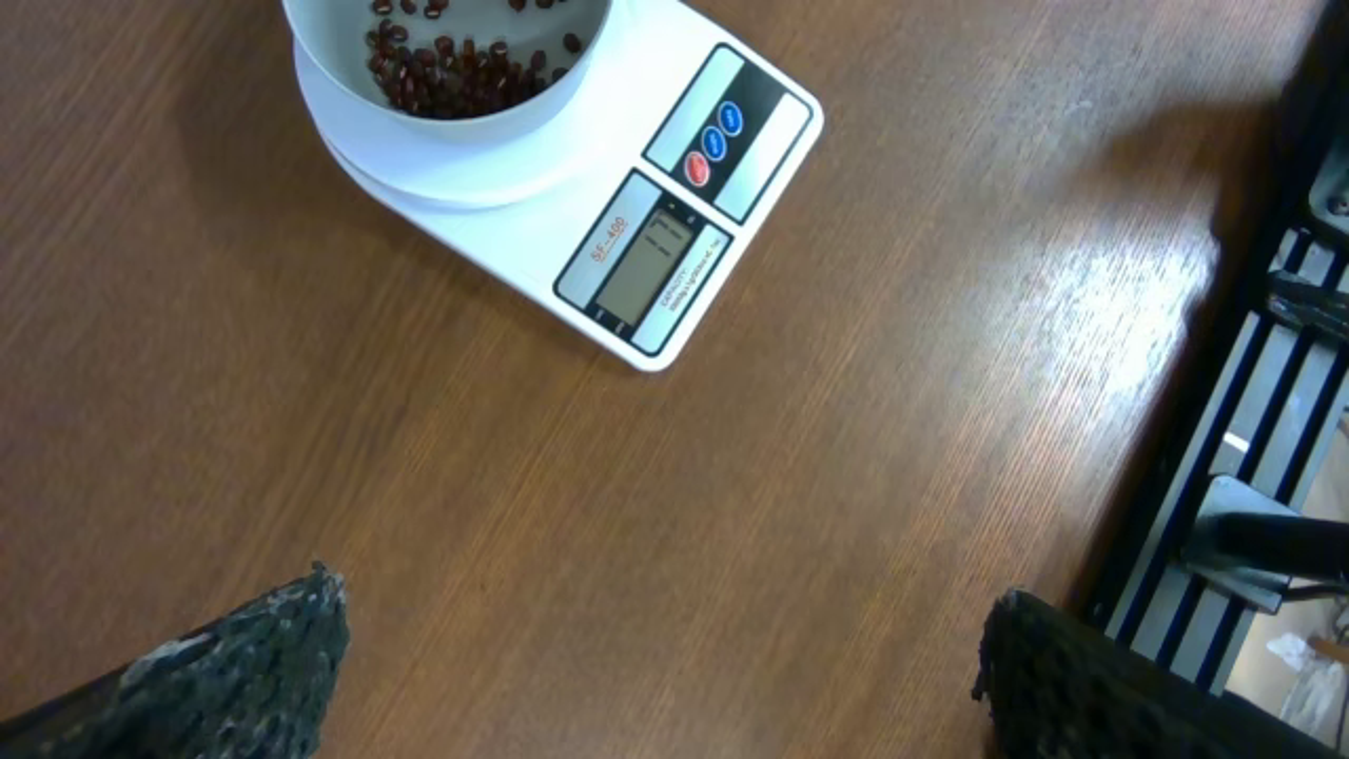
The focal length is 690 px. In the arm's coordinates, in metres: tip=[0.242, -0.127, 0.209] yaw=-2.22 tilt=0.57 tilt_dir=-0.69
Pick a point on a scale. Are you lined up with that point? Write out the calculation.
Scale: at (605, 209)
Spot straight below the gripper: (659, 510)
Offset right in the picture: about -0.027 m
Offset up in the picture: about 0.133 m
Picture right, in the arm's axes = (cos(yaw), sin(yaw)) = (cos(-2.22), sin(-2.22)) = (-0.605, -0.797)
Picture up, in the arm's axes = (-sin(yaw), cos(yaw)) = (0.797, -0.605)
Move = offset right * picture right + offset up * picture up = -0.027 * (-0.605, -0.797) + 0.133 * (0.797, -0.605) = (0.122, -0.059) m
Target = tip + move = (0.242, -0.127) + (0.122, -0.059) = (0.364, -0.186) m
Length of the move = sqrt(0.122^2 + (-0.059)^2) = 0.136 m
Lined up (within 0.02 m)? 0.136 >= 0.02, so no
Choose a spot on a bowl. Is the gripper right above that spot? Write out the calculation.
Bowl: at (325, 43)
Spot straight below the gripper: (659, 510)
Offset right in the picture: about -0.128 m
Offset up in the picture: about 0.175 m
Picture right, in the arm's axes = (cos(yaw), sin(yaw)) = (cos(-2.22), sin(-2.22)) = (-0.605, -0.797)
Picture up, in the arm's axes = (-sin(yaw), cos(yaw)) = (0.797, -0.605)
Move = offset right * picture right + offset up * picture up = -0.128 * (-0.605, -0.797) + 0.175 * (0.797, -0.605) = (0.217, -0.004) m
Target = tip + move = (0.242, -0.127) + (0.217, -0.004) = (0.459, -0.131) m
Length of the move = sqrt(0.217^2 + (-0.004)^2) = 0.217 m
Lined up (within 0.02 m)? 0.217 >= 0.02, so no
